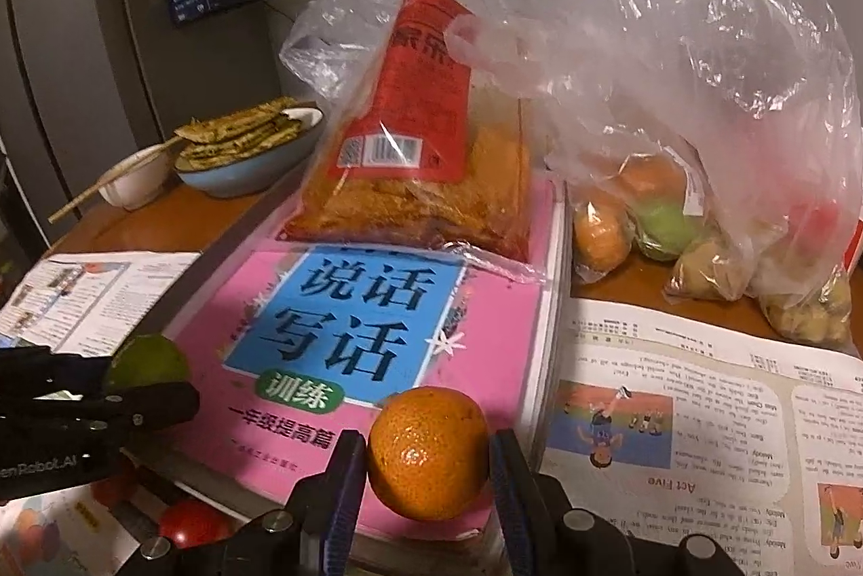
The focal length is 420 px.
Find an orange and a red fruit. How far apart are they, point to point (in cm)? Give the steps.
Orange: pixel (428, 435), depth ≈ 11.1 cm
Red fruit: pixel (190, 524), depth ≈ 13.4 cm
Gap in the image plane ≈ 10.7 cm
Depth gap = 13.4 - 11.1 = 2.3 cm
Straight-line distance = √(gap in the image plane² + depth gap²) = √(10.7² + 2.3²) = 10.9 cm
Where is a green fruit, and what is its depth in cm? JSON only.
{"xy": [149, 359], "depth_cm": 16.5}
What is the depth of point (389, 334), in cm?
22.0
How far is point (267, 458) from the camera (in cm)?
17.1
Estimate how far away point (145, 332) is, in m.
0.208
